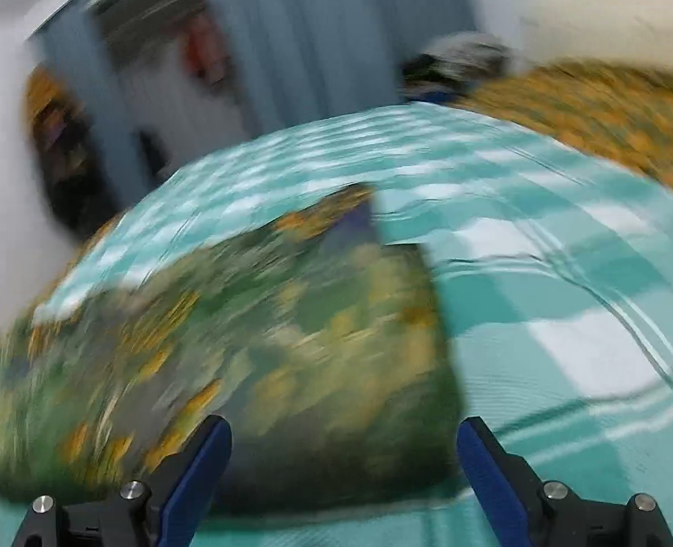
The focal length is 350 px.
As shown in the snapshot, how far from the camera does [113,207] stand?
223.4 cm

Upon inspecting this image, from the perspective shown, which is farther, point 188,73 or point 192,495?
point 188,73

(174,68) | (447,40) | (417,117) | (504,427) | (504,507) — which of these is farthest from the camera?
(174,68)

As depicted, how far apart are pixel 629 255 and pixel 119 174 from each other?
9.466ft

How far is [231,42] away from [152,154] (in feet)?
4.267

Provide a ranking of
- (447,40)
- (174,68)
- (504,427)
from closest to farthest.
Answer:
(504,427)
(447,40)
(174,68)

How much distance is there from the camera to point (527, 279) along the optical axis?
0.867 ft

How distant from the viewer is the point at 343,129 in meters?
1.245

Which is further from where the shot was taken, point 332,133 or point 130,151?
point 130,151

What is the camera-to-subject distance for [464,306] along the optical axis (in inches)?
9.88

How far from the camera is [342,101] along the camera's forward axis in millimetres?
2144

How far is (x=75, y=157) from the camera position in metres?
1.770

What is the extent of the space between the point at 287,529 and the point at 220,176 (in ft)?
3.553

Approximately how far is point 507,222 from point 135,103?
14.486ft

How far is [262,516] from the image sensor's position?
0.137m

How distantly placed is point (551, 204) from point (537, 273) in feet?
0.579

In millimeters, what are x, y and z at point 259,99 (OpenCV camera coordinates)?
(-527, -1222, 2165)

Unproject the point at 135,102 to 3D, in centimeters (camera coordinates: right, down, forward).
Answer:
(-236.6, -213.3, 330.4)

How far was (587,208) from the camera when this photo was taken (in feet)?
1.162

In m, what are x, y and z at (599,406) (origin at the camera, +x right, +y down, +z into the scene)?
(0.145, 0.067, 0.140)

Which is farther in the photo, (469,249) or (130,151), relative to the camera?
(130,151)

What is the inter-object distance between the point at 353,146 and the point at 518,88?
2.385 ft

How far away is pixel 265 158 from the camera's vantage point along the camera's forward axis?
1.113 meters
